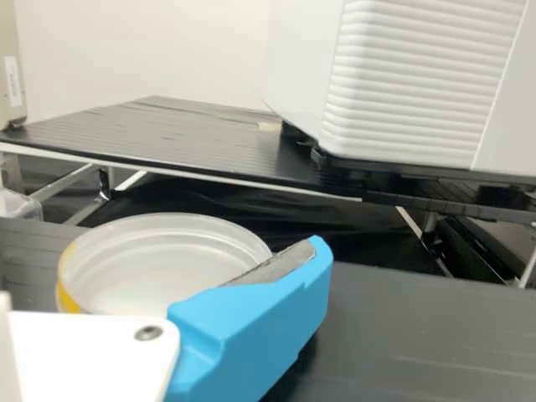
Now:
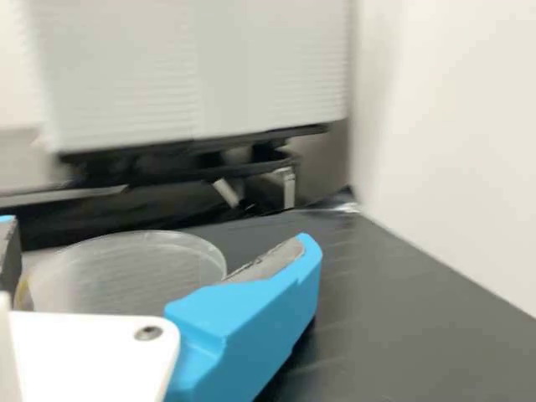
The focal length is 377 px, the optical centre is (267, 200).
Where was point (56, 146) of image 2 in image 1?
[335, 152]
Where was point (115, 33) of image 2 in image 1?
[432, 48]
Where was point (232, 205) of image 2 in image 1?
[418, 234]
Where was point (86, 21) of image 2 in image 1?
[410, 33]
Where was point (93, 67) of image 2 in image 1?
[398, 80]
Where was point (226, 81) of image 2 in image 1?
[526, 115]
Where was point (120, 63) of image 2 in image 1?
[425, 79]
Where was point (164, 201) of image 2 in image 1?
[343, 209]
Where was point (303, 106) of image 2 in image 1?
out of view
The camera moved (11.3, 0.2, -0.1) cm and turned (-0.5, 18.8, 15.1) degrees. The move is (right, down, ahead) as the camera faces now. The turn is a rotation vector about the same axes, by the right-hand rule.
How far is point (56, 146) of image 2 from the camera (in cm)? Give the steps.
Match in image 1: (335, 152)
Lens distortion: small
With the camera's turn undone = (335, 152) rotated by (0.5, -18.8, -15.1) degrees = (196, 149)
Parallax in x = 196 - 56 = 140 px
Pixels from centre = 196 - 267 = -71 px
Depth = (focal length × move right - pixels from centre × move ahead) / parallax = (377 × 11.3 - (-71) × (-0.1)) / 140 = (4260.1 - 7.1) / 140 = 4253 / 140 = 30.4 cm
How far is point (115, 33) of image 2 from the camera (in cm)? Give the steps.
Match in image 1: (432, 48)
Lens distortion: small
With the camera's turn undone = (432, 48) rotated by (0.5, -18.8, -15.1) degrees = (259, 34)
Parallax in x = 259 - 115 = 144 px
Pixels from centre = 259 - 267 = -8 px
Depth = (focal length × move right - pixels from centre × move ahead) / parallax = (377 × 11.3 - (-8) × (-0.1)) / 144 = (4260.1 - 0.8) / 144 = 4259.3 / 144 = 29.6 cm
